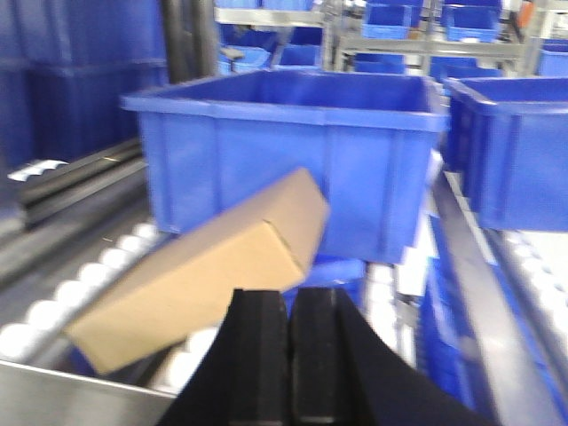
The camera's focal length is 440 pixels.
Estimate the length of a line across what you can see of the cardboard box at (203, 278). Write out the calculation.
Real size ≈ 25.0 cm
Edge pixels: (80, 349), (327, 209)
Apparent size = √((327 - 80)² + (349 - 209)²) = 284 px
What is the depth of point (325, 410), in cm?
7.8
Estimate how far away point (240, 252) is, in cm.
31.7
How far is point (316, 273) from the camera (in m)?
0.467
